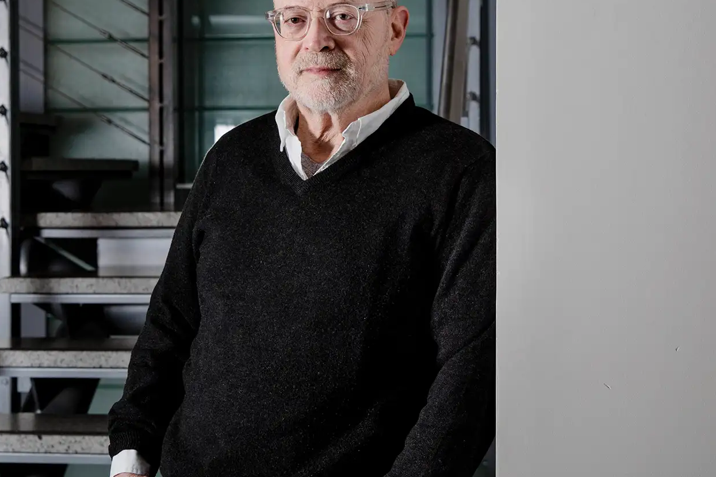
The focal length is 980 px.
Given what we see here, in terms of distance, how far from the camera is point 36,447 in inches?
91.4

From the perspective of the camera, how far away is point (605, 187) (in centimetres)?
63

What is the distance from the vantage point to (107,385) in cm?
359

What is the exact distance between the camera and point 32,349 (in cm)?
252

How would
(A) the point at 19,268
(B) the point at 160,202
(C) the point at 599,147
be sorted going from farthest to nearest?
(B) the point at 160,202, (A) the point at 19,268, (C) the point at 599,147

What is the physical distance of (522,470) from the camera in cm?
65

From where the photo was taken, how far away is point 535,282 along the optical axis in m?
0.64

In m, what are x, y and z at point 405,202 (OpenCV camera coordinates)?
(0.05, -0.04, 1.15)

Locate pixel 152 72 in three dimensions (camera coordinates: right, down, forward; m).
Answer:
(-0.76, -0.61, 3.59)

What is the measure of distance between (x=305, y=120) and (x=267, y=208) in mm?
155

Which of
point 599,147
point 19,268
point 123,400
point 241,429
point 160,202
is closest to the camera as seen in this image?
point 599,147

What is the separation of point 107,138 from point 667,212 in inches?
134

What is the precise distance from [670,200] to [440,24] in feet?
10.0

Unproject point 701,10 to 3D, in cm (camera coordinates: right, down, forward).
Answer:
(21, -14, 63)

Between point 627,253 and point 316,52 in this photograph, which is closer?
point 627,253

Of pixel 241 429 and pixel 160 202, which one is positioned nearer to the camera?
pixel 241 429

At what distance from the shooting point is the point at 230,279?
1.20 metres

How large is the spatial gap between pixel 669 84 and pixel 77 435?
197 centimetres

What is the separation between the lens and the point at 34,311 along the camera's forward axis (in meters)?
2.90

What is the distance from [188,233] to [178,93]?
2596mm

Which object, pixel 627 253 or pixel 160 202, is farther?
pixel 160 202

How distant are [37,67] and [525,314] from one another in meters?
3.49

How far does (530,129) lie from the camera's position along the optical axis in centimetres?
63
